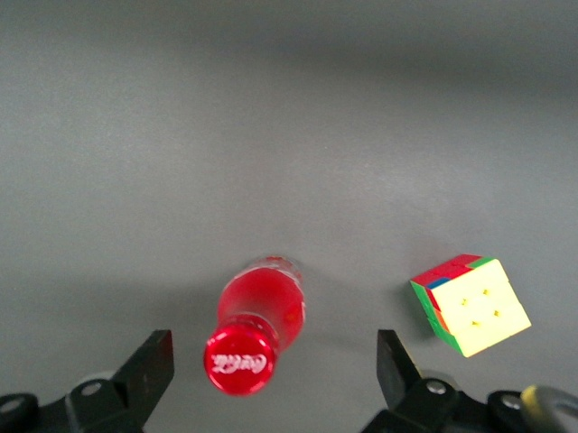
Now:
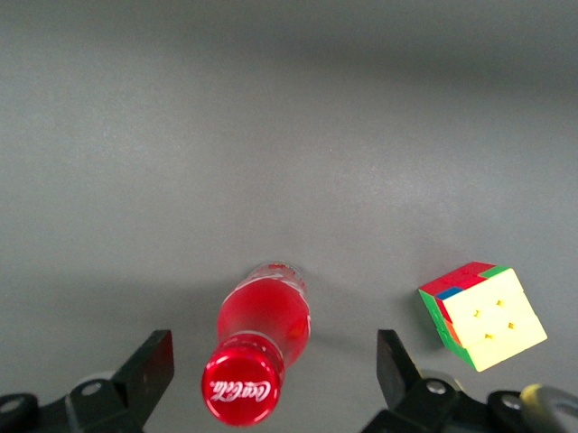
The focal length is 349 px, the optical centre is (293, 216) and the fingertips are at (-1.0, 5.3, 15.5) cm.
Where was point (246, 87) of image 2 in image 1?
[244, 87]
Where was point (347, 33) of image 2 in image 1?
[341, 34]
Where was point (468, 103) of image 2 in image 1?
[458, 102]
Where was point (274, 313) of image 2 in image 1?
[270, 297]
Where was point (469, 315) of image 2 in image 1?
[456, 303]
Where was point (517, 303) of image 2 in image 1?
[502, 292]
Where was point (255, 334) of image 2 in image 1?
[252, 314]
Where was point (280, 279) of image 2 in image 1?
[277, 268]
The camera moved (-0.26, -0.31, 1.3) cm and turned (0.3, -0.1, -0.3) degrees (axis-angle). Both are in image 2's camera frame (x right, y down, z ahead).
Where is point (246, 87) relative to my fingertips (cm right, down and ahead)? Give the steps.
Match in image 1: (244, 87)
Lens distortion: small
With the camera's turn undone = (244, 87) rotated by (-0.3, 0.1, 0.3) degrees = (245, 89)
Parallax in y = 89 - 87 = 2 px, too small to triangulate
Depth by eye ~ 30.7 cm
Right of the camera ~ -4.2 cm
Down from the camera ~ -11.5 cm
From the fingertips = (right, down, depth) - fingertips = (-4.2, -11.5, 30.7) - (-1.0, 5.3, 15.5) = (-3.2, -16.8, 15.2) cm
Between the fingers? no
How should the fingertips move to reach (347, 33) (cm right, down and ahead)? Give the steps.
Match in image 1: (341, 34)
Lens distortion: small
With the camera's turn undone = (341, 34) rotated by (-0.3, 0.1, 0.3) degrees = (342, 37)
Parallax in x = 342 - 347 = -5 px, too small to triangulate
Depth by eye ~ 30.6 cm
Right of the camera ~ 4.8 cm
Down from the camera ~ -16.2 cm
From the fingertips = (right, down, depth) - fingertips = (4.8, -16.2, 30.6) - (-1.0, 5.3, 15.5) = (5.8, -21.5, 15.1) cm
Between the fingers? no
